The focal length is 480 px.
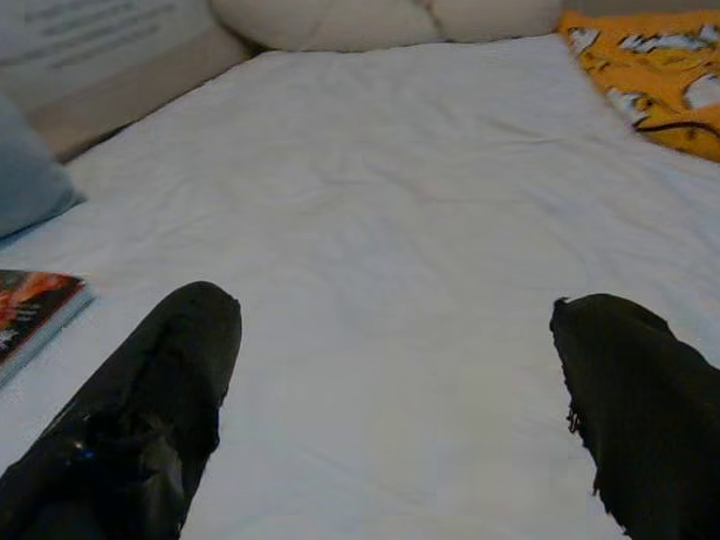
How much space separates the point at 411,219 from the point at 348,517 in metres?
0.287

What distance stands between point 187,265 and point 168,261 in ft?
0.078

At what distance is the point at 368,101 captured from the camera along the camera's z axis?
75.4 cm

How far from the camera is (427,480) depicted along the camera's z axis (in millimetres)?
257

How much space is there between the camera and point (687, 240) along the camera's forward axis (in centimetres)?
39.3

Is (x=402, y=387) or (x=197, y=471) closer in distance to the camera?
(x=197, y=471)

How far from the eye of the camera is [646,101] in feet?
1.980

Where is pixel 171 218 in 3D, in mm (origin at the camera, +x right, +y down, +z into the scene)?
(-203, -56, 511)

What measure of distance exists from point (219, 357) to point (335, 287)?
0.306 meters

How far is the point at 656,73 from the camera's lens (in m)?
0.693

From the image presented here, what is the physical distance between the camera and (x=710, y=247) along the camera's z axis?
0.383 m

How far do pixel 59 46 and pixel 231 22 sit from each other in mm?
483

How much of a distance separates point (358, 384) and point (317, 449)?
51 millimetres

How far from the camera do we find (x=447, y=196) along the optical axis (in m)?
0.493

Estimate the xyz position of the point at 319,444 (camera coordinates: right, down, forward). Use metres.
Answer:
(-0.024, 0.103, 0.281)

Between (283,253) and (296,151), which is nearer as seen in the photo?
(283,253)

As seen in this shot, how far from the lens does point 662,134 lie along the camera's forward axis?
21.10 inches

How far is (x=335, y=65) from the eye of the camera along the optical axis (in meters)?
0.945

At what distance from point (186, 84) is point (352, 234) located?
62.7 centimetres

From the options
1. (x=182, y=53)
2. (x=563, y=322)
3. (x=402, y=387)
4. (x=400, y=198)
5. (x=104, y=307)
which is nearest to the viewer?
(x=563, y=322)

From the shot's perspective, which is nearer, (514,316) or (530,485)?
(530,485)

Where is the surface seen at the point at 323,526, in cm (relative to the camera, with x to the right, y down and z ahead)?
(-1.9, 13.2, 24.4)

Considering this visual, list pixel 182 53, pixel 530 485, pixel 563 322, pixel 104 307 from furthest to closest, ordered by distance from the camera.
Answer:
pixel 182 53 > pixel 104 307 > pixel 530 485 > pixel 563 322
